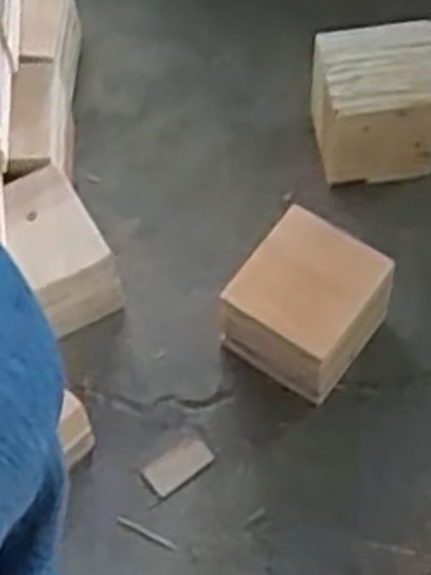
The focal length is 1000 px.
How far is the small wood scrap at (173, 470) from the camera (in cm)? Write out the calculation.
Endpoints: (149, 487), (206, 444)
Real size: about 5.2 cm
Size in pixels = sqrt((206 - 149)^2 + (487 - 444)^2) = 71 px
Depth = focal length * real size / size in pixels = 1000 * 5.2 / 71 = 73.2 cm
